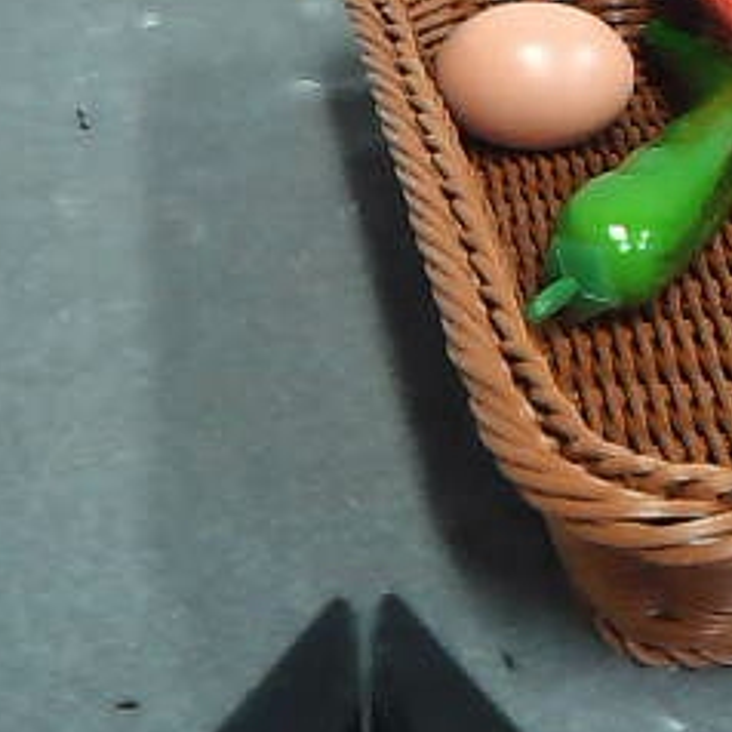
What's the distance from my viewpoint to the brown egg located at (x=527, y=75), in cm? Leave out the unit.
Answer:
41
